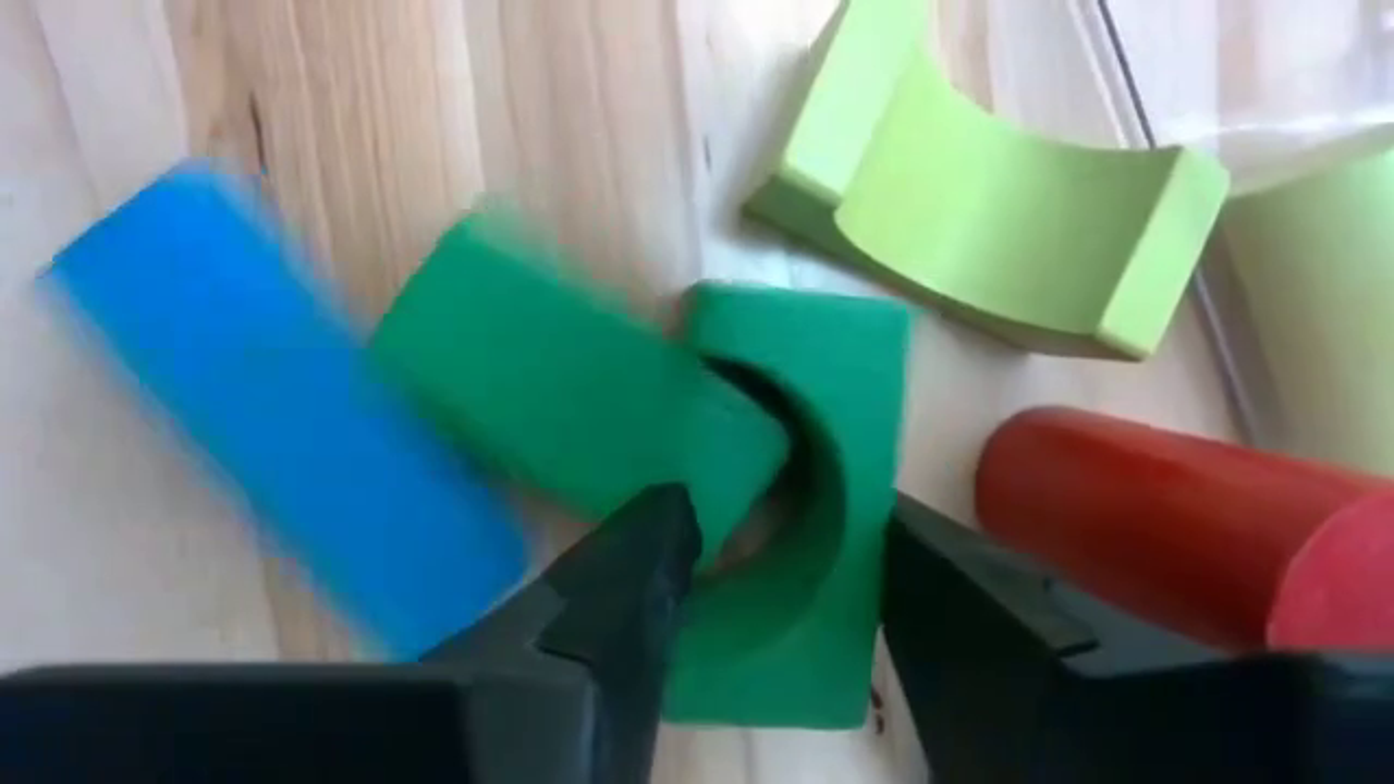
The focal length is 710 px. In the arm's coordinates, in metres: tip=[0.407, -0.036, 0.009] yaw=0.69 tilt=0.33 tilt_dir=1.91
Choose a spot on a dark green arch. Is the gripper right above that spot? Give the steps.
Dark green arch: pixel (811, 506)
Where the gripper would land: (776, 516)
Gap right in the picture ≈ 0.005 m
Gap up in the picture ≈ 0.001 m
Picture right, in the arm's axes = (cos(yaw), sin(yaw)) = (cos(0.69), sin(0.69)) = (0.771, 0.637)
Picture up, in the arm's axes = (-sin(yaw), cos(yaw)) = (-0.637, 0.771)
Move = gap right × picture right + gap up × picture up = 0.005 × (0.771, 0.637) + 0.001 × (-0.637, 0.771) = (0.003, 0.004) m
Target = tip + move = (0.407, -0.036) + (0.003, 0.004) = (0.410, -0.032) m
Distance to move = √(0.003² + 0.004²) = 0.005 m
Lined up (within 0.02 m)? 0.005 < 0.02, so yes
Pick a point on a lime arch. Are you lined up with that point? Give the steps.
Lime arch: pixel (981, 201)
Where the gripper would land: (776, 516)
Gap right in the picture ≈ 0.030 m
Gap up in the picture ≈ 0.048 m
Picture right, in the arm's axes = (cos(yaw), sin(yaw)) = (cos(0.69), sin(0.69)) = (0.771, 0.637)
Picture up, in the arm's axes = (-sin(yaw), cos(yaw)) = (-0.637, 0.771)
Move = gap right × picture right + gap up × picture up = 0.030 × (0.771, 0.637) + 0.048 × (-0.637, 0.771) = (-0.007, 0.056) m
Target = tip + move = (0.407, -0.036) + (-0.007, 0.056) = (0.400, 0.020) m
Distance to move = √((-0.007)² + 0.056²) = 0.056 m
Lined up (within 0.02 m)? 0.056 ≥ 0.02, so no
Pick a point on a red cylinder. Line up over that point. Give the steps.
Red cylinder: pixel (1157, 517)
Where the gripper would land: (776, 516)
Gap right in the picture ≈ 0.041 m
Gap up in the picture ≈ 0.005 m
Picture right, in the arm's axes = (cos(yaw), sin(yaw)) = (cos(0.69), sin(0.69)) = (0.771, 0.637)
Picture up, in the arm's axes = (-sin(yaw), cos(yaw)) = (-0.637, 0.771)
Move = gap right × picture right + gap up × picture up = 0.041 × (0.771, 0.637) + 0.005 × (-0.637, 0.771) = (0.028, 0.030) m
Target = tip + move = (0.407, -0.036) + (0.028, 0.030) = (0.435, -0.006) m
Distance to move = √(0.028² + 0.030²) = 0.041 m
Lined up already (within 0.02 m)? 0.041 ≥ 0.02, so no
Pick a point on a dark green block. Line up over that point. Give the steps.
Dark green block: pixel (571, 421)
Where the gripper would land: (776, 516)
Gap right in the picture ≈ -0.031 m
Gap up in the picture ≈ 0.015 m
Picture right, in the arm's axes = (cos(yaw), sin(yaw)) = (cos(0.69), sin(0.69)) = (0.771, 0.637)
Picture up, in the arm's axes = (-sin(yaw), cos(yaw)) = (-0.637, 0.771)
Move = gap right × picture right + gap up × picture up = -0.031 × (0.771, 0.637) + 0.015 × (-0.637, 0.771) = (-0.033, -0.008) m
Target = tip + move = (0.407, -0.036) + (-0.033, -0.008) = (0.374, -0.044) m
Distance to move = √((-0.033)² + (-0.008)²) = 0.034 m
Lined up already (within 0.02 m)? 0.034 ≥ 0.02, so no
